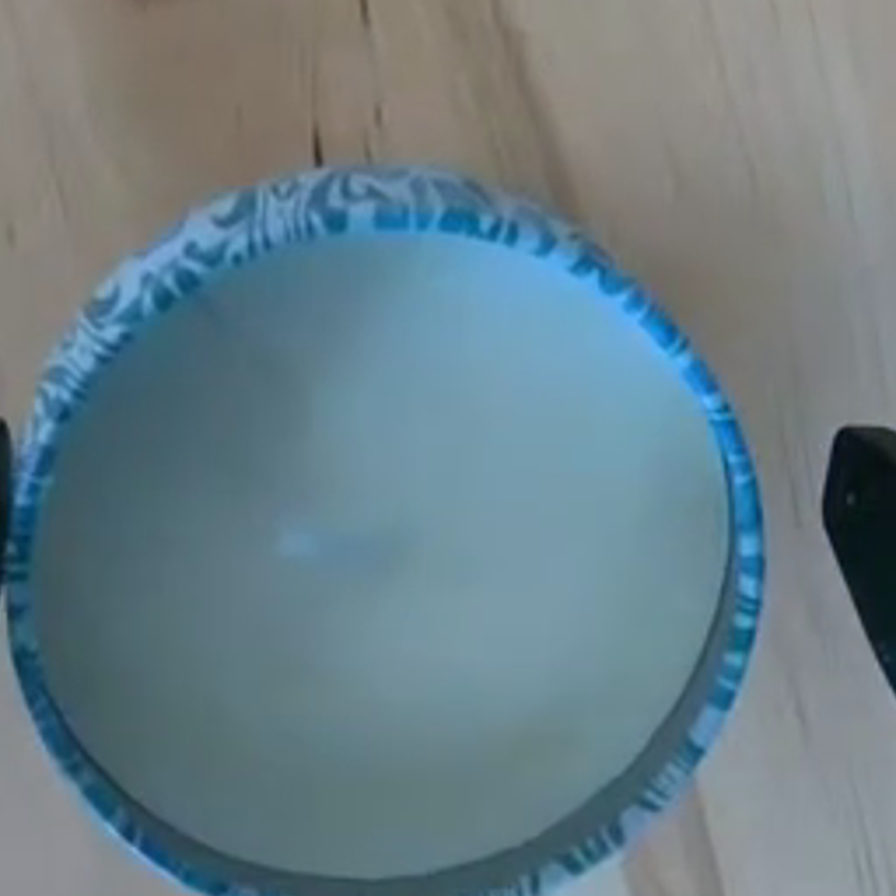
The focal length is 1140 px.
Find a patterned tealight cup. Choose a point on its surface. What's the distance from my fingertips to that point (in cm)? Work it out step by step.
Where the fingertips would meet: pixel (426, 499), depth ≈ 11.0 cm
Patterned tealight cup: pixel (390, 554), depth ≈ 9.8 cm
Ahead = object depth - fingertip depth = 9.8 - 11.0 = -1.2 cm
Right of the fingertips ≈ -0.4 cm
Down from the fingertips ≈ 0.3 cm
Total distance = √(ahead² + right² + down²) = √((-1.2)² + (-0.4)² + 0.3²) = 1.3 cm
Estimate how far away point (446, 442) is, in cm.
9.6
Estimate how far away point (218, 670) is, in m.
0.097
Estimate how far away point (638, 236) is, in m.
0.122
